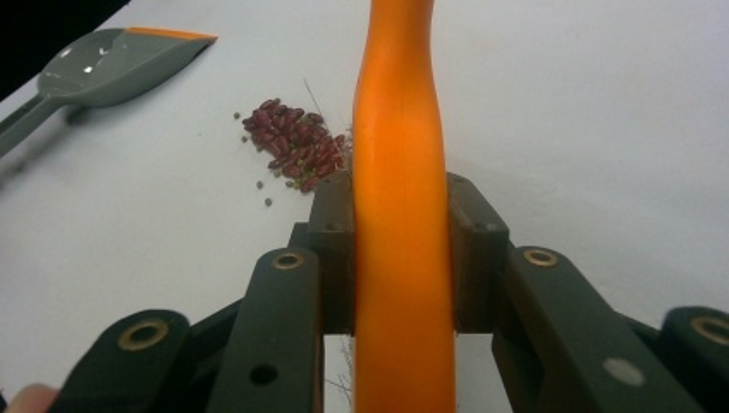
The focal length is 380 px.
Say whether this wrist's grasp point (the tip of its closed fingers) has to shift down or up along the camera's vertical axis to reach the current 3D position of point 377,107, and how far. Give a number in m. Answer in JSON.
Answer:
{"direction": "up", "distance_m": 0.026}

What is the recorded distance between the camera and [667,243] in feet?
0.540

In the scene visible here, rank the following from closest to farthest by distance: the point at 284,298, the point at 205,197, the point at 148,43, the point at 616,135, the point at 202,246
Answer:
1. the point at 284,298
2. the point at 616,135
3. the point at 202,246
4. the point at 205,197
5. the point at 148,43

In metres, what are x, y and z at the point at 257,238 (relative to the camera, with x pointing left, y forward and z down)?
(0.067, 0.235, 0.020)

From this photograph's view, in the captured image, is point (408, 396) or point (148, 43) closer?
point (408, 396)

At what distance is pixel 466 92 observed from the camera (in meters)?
0.252

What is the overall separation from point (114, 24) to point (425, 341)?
2.107ft

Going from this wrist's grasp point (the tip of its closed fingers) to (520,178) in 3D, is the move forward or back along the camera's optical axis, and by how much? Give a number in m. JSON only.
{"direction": "forward", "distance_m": 0.092}

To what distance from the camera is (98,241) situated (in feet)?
0.917

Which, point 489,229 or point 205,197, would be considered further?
point 205,197

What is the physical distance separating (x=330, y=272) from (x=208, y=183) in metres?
0.233

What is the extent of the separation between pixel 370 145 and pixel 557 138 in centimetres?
17.9

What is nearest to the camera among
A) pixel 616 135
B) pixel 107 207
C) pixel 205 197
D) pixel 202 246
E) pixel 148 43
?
pixel 616 135

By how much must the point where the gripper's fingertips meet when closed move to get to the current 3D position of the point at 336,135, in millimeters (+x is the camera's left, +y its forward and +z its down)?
(29, 154, -57)

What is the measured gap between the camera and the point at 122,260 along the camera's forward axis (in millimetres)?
261

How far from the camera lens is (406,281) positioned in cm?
7.2

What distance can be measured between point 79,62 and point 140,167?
0.235 meters

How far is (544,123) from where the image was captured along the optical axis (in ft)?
0.720

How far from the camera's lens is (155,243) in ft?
0.854

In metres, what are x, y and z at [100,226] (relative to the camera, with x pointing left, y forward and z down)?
(0.205, 0.289, 0.016)

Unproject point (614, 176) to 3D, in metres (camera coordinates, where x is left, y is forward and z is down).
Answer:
(-0.127, 0.189, -0.015)

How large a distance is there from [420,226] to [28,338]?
0.303m

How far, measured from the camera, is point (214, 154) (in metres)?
0.295

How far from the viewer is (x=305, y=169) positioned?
0.832ft

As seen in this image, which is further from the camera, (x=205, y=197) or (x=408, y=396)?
(x=205, y=197)

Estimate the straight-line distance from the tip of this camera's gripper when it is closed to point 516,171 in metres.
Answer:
0.124

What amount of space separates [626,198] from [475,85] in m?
0.119
